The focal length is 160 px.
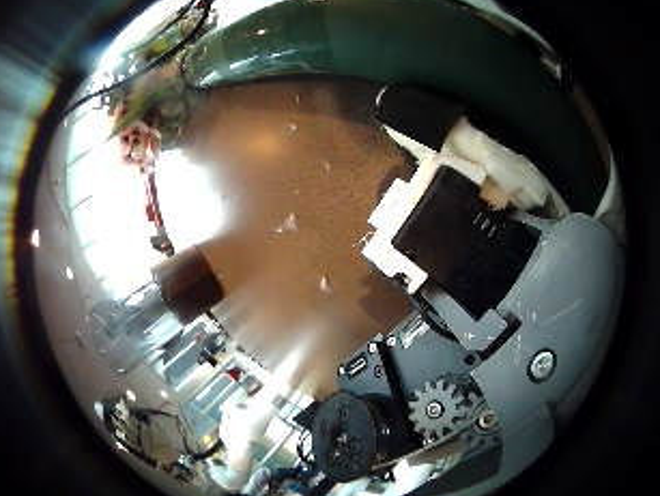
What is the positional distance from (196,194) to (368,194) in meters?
0.195

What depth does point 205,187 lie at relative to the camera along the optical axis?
5.17 inches

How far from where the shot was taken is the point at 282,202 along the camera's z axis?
0.088m

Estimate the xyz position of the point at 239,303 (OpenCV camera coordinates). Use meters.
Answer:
(-0.135, 0.085, 0.217)

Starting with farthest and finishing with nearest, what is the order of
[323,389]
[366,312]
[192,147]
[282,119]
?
[323,389] → [192,147] → [366,312] → [282,119]

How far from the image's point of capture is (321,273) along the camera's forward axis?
0.098m

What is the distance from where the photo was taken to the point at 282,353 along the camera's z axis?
229 millimetres

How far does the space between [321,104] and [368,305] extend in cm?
10.4

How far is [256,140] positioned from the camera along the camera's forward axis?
3.07 inches

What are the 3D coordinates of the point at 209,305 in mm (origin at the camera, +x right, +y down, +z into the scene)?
(-203, 100, 226)

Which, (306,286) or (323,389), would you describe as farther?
(323,389)

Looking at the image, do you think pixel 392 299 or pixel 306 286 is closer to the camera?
pixel 392 299

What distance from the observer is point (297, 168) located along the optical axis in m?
0.074

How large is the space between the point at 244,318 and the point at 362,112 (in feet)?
1.007

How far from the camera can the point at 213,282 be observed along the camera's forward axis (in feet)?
0.744

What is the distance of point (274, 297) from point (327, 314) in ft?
0.196

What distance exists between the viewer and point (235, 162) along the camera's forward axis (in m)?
0.094

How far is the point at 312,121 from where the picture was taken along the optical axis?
0.194 ft

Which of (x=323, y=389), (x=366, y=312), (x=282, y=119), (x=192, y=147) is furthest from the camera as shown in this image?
(x=323, y=389)

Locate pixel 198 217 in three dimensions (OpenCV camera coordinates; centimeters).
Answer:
(-16.8, -3.8, 16.9)

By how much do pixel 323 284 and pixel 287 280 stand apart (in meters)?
0.035

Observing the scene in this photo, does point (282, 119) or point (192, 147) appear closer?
point (282, 119)
